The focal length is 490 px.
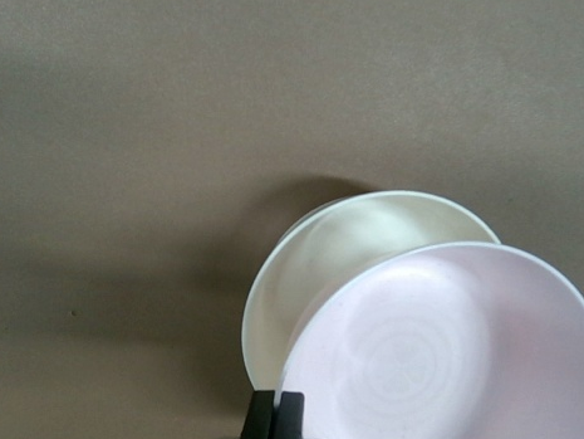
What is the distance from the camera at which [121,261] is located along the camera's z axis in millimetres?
219

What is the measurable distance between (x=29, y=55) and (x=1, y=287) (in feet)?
0.32

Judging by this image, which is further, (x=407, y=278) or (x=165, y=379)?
(x=165, y=379)

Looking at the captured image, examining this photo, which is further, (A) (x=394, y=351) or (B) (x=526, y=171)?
(B) (x=526, y=171)

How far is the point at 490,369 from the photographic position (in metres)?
0.17

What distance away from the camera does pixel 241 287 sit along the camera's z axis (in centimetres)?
22.9

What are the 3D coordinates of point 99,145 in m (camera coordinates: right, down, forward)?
(-0.080, -0.030, 0.207)

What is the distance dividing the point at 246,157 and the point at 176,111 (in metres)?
0.04

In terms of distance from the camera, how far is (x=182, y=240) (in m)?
0.22

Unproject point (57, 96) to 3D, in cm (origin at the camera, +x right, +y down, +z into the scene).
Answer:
(-9.4, -4.9, 20.0)

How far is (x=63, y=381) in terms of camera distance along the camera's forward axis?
229 mm

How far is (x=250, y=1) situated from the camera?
201mm

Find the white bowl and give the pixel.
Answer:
[335, 264]

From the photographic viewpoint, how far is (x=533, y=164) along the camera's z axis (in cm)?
23.3

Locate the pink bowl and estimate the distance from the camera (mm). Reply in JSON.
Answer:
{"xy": [454, 377], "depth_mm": 176}

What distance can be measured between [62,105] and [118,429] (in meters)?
0.15

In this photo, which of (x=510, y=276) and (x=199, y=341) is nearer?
(x=510, y=276)

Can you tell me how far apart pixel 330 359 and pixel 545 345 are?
0.241 feet

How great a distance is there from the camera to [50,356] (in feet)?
0.74
